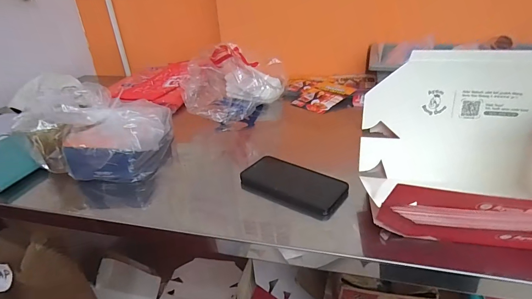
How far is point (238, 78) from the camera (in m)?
0.720
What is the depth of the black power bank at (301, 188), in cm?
50.8
